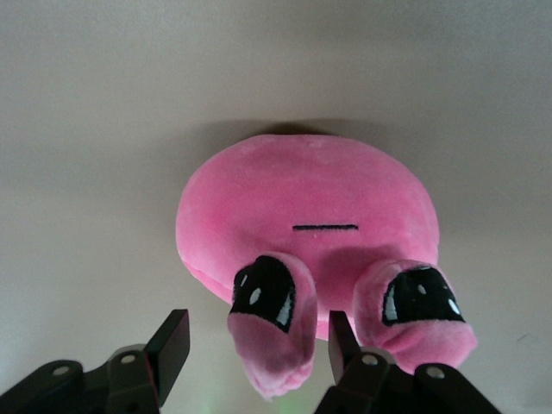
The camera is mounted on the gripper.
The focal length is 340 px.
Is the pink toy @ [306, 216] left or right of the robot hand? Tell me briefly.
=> Right, judging by the image.
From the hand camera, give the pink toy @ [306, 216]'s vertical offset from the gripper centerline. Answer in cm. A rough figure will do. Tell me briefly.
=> Around 6 cm up, I think.
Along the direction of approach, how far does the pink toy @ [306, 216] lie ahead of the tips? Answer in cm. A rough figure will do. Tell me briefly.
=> About 2 cm.
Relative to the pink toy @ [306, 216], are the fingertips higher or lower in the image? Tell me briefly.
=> In the image, the fingertips appear lower than the pink toy @ [306, 216].
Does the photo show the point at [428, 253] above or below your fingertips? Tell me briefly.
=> In the photo, the point at [428, 253] is above the fingertips.
